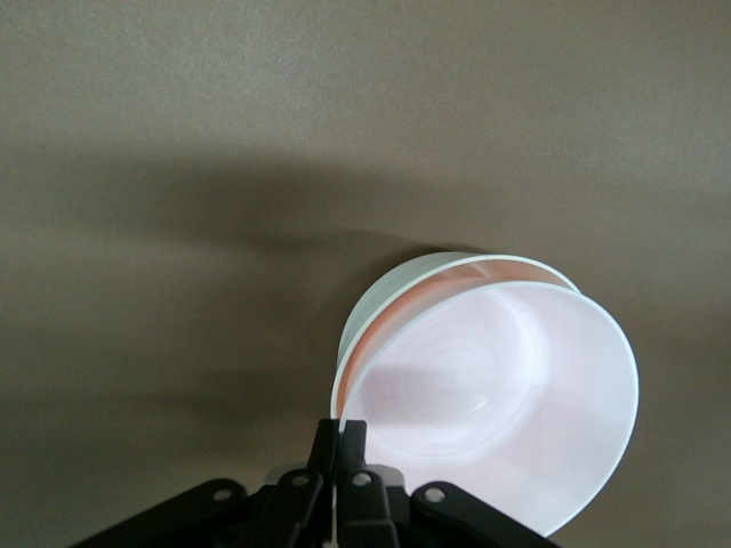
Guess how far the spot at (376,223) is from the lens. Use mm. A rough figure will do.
about 193 millimetres
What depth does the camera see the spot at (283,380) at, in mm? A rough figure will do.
about 208 millimetres
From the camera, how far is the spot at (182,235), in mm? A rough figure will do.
about 175 millimetres
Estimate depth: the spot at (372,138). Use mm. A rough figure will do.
about 181 millimetres
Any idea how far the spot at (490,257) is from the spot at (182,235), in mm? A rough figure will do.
about 126 millimetres
